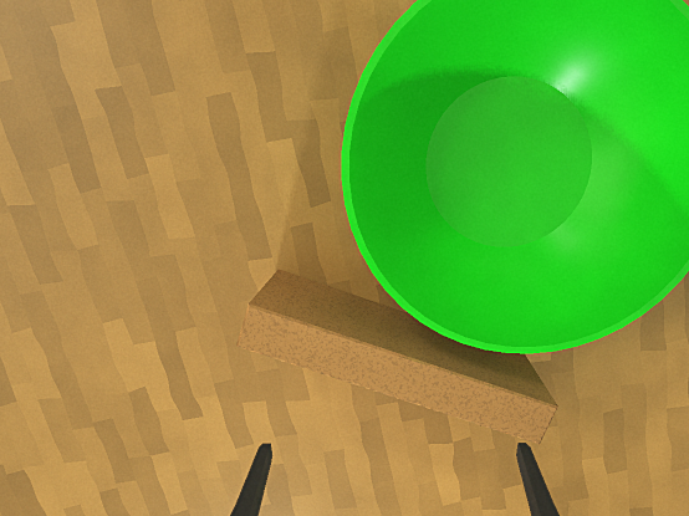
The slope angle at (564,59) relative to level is 45°.
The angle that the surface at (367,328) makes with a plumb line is 0°.
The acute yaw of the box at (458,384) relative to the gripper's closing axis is 20°.
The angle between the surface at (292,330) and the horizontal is 0°.
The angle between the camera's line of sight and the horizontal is 77°.
